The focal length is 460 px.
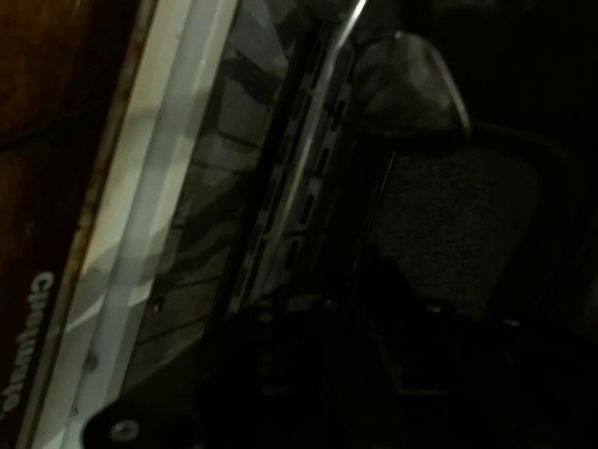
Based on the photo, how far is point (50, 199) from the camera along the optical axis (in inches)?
5.02

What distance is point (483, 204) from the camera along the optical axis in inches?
11.37

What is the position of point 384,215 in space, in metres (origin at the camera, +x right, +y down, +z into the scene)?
(0.055, -0.006, 0.305)

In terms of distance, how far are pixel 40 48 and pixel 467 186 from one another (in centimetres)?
24.9

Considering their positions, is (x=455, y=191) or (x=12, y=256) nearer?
(x=12, y=256)

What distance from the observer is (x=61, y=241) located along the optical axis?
0.14 metres

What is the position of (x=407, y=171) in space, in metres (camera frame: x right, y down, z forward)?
(0.069, -0.034, 0.300)

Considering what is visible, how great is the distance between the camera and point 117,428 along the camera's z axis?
0.08m

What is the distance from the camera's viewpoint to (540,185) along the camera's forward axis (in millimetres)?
275

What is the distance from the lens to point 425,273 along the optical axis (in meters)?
0.30

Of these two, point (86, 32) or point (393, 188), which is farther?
point (393, 188)

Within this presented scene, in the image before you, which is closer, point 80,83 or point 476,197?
point 80,83

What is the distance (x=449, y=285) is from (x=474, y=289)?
15 millimetres

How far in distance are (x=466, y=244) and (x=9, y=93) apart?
26.0 centimetres

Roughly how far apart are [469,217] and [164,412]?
0.819ft

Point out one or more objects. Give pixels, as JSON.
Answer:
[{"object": "rack", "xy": [293, 188]}]

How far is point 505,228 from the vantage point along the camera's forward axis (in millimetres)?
285

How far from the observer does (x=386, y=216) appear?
0.30 metres
